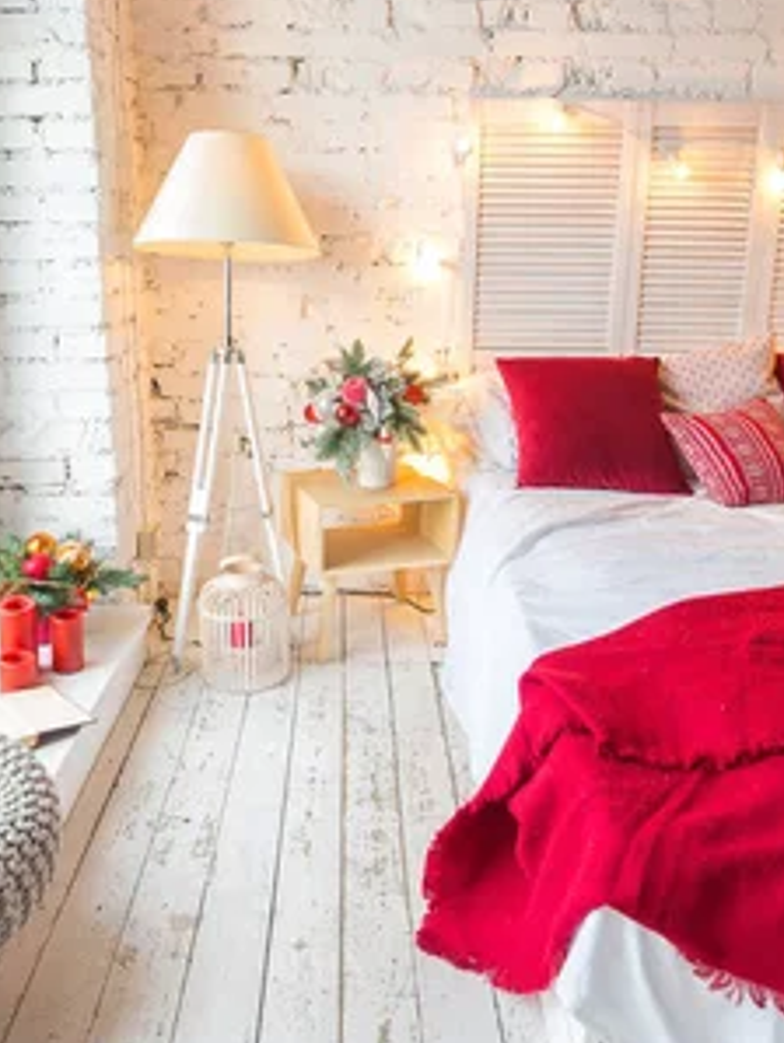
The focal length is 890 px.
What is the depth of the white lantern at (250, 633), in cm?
242.6
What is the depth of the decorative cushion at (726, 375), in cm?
268.7
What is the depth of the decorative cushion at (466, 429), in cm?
272.7
